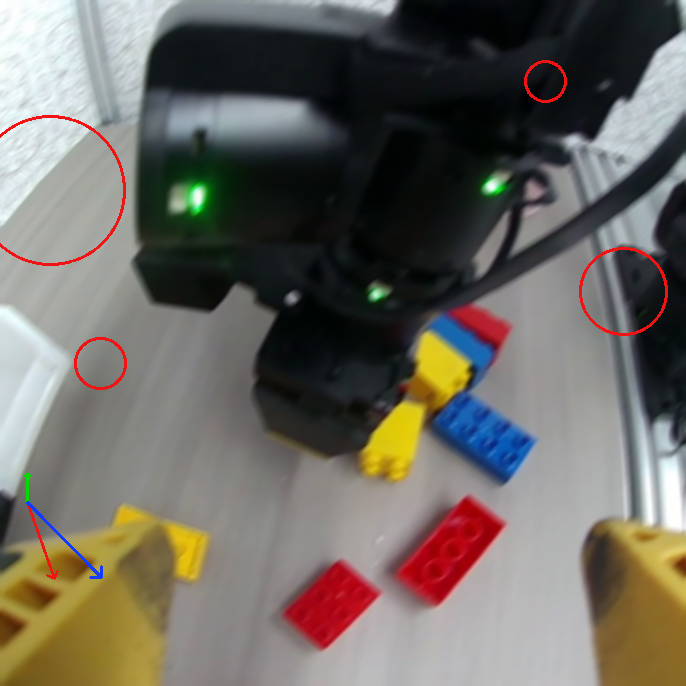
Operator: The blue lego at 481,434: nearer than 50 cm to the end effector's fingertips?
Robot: Yes.
